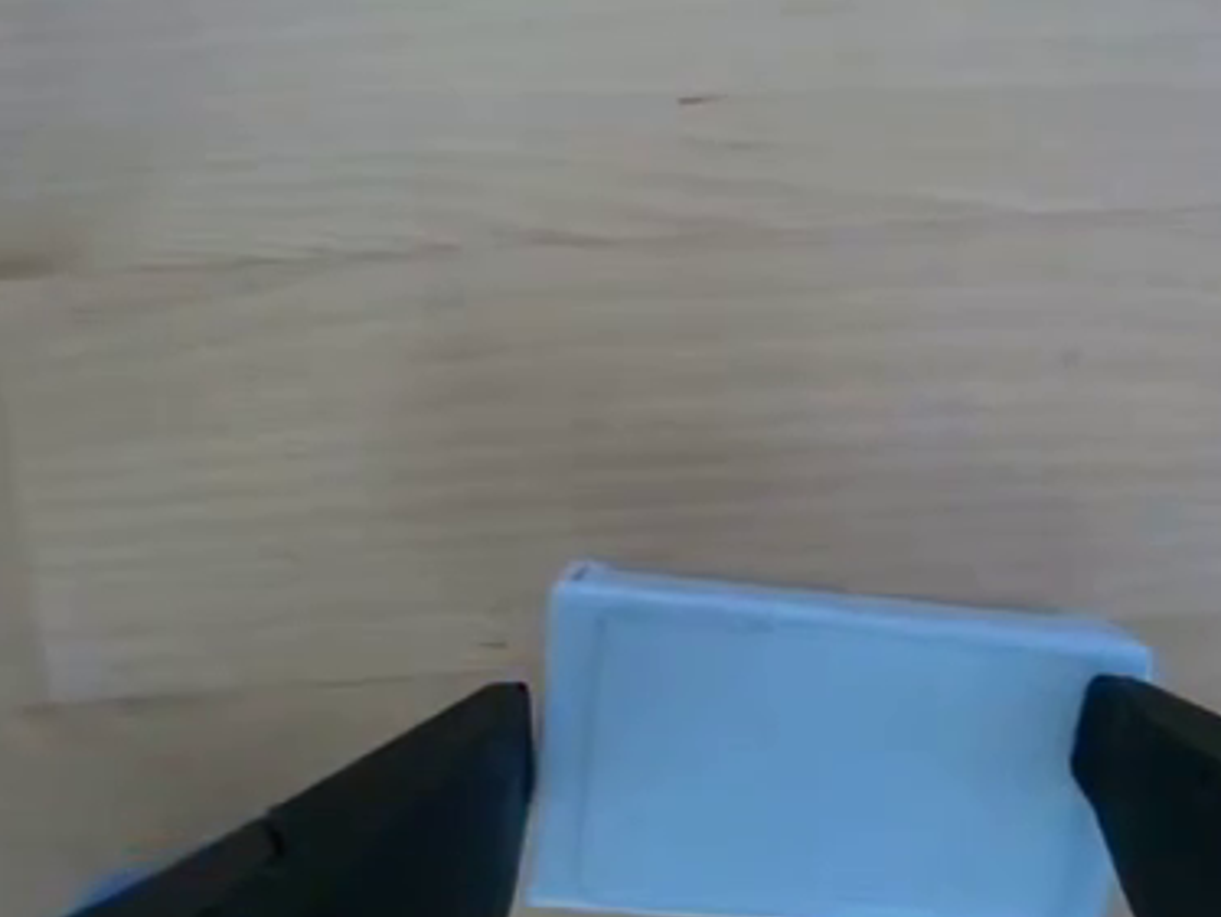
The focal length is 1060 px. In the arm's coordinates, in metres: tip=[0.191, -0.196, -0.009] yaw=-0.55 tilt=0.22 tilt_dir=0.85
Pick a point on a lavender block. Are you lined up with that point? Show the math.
Lavender block: pixel (631, 752)
Where the gripper would land: (824, 728)
Gap right in the picture ≈ -0.020 m
Gap up in the picture ≈ -0.003 m
Picture right, in the arm's axes = (cos(yaw), sin(yaw)) = (cos(-0.55), sin(-0.55)) = (0.853, -0.523)
Picture up, in the arm's axes = (-sin(yaw), cos(yaw)) = (0.523, 0.853)
Move = gap right * picture right + gap up * picture up = -0.020 * (0.853, -0.523) + (-0.003) * (0.523, 0.853) = (-0.019, 0.008) m
New position = tip + move = (0.191, -0.196) + (-0.019, 0.008) = (0.172, -0.188) m
Length of the move = sqrt((-0.019)^2 + 0.008^2) = 0.021 m
Lined up (within 0.02 m)? 0.021 >= 0.02, so no
